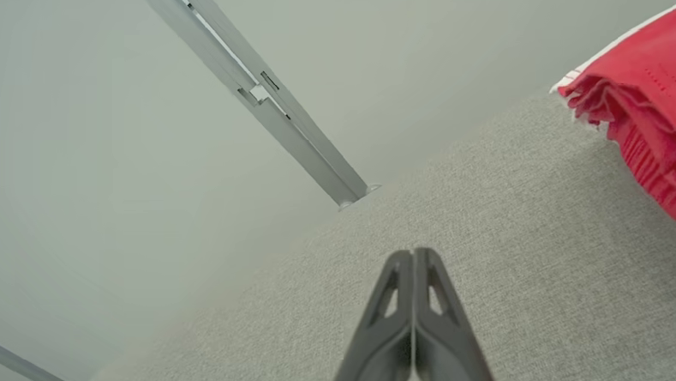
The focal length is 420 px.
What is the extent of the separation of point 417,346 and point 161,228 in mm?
910

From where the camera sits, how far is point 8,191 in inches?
35.43

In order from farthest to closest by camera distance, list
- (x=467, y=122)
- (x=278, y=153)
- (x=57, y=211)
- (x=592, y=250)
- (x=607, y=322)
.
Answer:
(x=57, y=211) → (x=278, y=153) → (x=467, y=122) → (x=592, y=250) → (x=607, y=322)

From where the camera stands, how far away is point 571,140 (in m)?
0.281

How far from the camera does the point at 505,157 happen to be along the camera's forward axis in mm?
321

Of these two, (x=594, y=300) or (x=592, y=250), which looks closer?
(x=594, y=300)

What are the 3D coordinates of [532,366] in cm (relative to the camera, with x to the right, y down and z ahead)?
(9.0, 8.2, 18.0)

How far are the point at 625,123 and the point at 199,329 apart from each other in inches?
17.80

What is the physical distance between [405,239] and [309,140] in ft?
1.535

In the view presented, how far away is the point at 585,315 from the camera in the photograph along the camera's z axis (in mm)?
180

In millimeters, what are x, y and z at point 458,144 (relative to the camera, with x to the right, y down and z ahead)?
(120, -46, 413)

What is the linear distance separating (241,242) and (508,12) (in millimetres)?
648

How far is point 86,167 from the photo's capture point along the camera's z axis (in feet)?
2.792

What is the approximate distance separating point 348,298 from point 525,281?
0.466 ft

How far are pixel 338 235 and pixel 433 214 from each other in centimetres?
12.1

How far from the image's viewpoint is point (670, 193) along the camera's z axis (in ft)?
0.449

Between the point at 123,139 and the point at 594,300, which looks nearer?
the point at 594,300

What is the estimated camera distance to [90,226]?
924mm

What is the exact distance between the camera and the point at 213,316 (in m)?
0.479

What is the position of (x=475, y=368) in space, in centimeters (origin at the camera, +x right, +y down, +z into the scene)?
(2.2, 2.9, 6.4)

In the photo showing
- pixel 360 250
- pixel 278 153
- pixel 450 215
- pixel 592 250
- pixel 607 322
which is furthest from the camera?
pixel 278 153

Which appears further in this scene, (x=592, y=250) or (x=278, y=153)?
(x=278, y=153)

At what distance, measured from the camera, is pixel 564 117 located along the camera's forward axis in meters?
0.313
